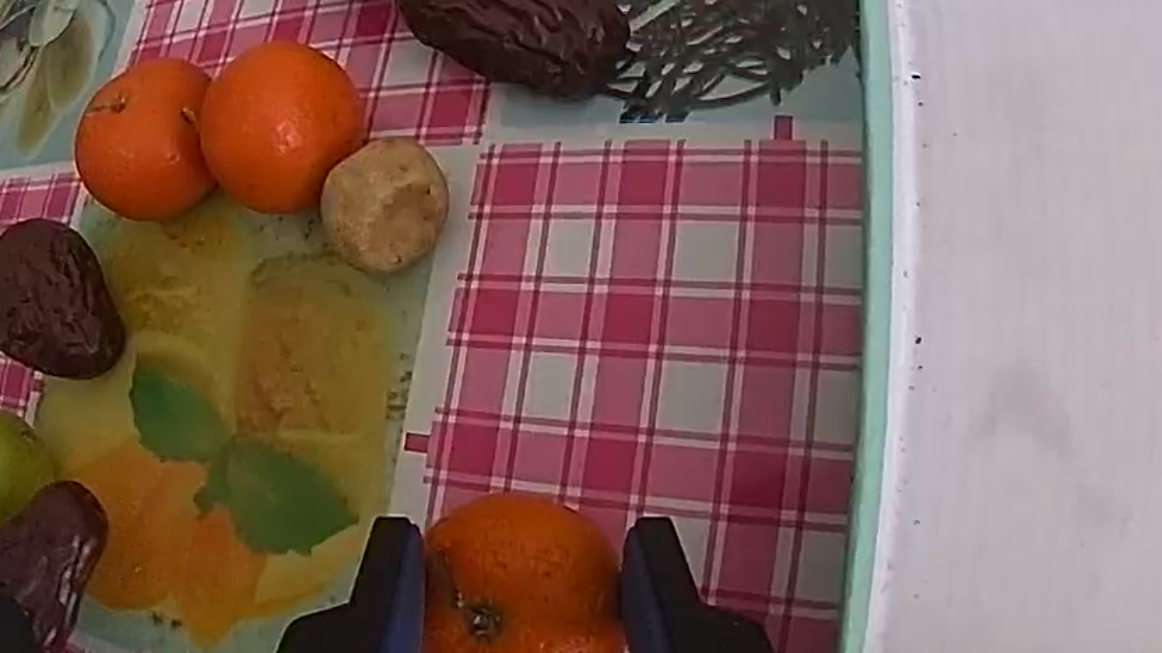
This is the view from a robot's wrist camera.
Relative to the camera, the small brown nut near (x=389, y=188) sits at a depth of 15 cm.
